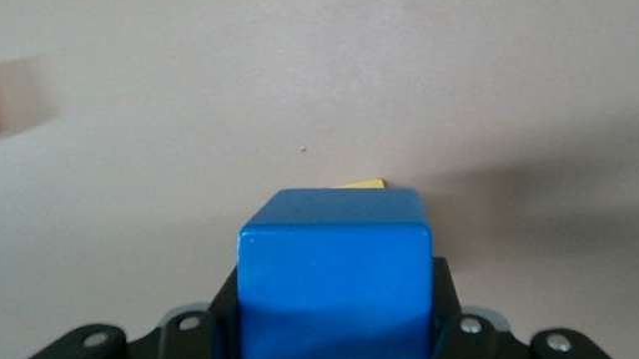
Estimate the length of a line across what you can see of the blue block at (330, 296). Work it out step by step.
Real size: about 4.9 cm
Endpoints: (239, 296), (431, 296)
Size in the image = 431 - 239 = 192 px
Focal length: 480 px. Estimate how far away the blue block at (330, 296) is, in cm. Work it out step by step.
Distance from the camera = focal length * real size / size in the image = 480 * 4.9 / 192 = 12.2 cm
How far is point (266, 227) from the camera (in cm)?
12.3
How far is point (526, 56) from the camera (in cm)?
30.6
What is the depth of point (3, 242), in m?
0.388
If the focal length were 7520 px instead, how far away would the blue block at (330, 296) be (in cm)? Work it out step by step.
Distance from the camera = focal length * real size / size in the image = 7520 * 4.9 / 192 = 191.9 cm
